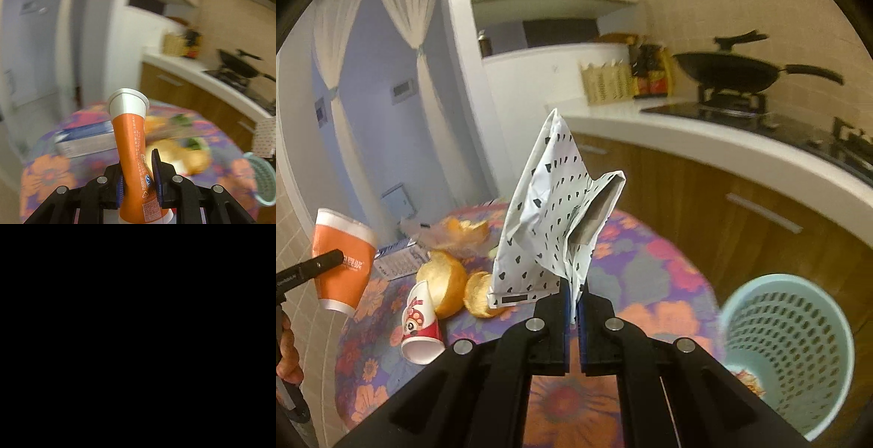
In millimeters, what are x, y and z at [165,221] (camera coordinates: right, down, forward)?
(20, 81, 73)

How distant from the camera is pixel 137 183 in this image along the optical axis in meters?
0.084

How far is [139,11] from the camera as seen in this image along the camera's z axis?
1.828 feet

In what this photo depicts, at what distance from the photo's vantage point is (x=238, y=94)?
18.62 inches

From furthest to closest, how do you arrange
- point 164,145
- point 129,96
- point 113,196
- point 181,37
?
1. point 181,37
2. point 164,145
3. point 129,96
4. point 113,196

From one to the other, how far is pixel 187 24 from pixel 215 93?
0.721 metres

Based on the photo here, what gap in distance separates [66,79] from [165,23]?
75.6 centimetres

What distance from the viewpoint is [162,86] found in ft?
2.423

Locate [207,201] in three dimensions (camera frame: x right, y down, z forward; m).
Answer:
(0.040, 0.052, 0.057)

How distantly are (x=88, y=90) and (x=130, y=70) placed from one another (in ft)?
1.039

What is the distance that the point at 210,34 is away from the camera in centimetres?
88.0

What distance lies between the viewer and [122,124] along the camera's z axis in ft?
0.340

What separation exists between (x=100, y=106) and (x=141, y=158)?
1.161ft

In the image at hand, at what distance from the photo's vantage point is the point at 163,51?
2.677 ft

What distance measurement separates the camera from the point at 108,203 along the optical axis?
2.37 inches

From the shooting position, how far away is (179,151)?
0.244 metres

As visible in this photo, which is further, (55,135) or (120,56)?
(120,56)

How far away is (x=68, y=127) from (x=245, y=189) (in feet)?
1.650

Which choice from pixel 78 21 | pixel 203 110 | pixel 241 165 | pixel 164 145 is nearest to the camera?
pixel 164 145

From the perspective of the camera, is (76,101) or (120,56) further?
(76,101)

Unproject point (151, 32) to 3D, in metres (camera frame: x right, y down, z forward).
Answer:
(0.075, -0.476, 0.696)

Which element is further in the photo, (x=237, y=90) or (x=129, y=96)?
(x=237, y=90)

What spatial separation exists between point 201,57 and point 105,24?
86.6 centimetres
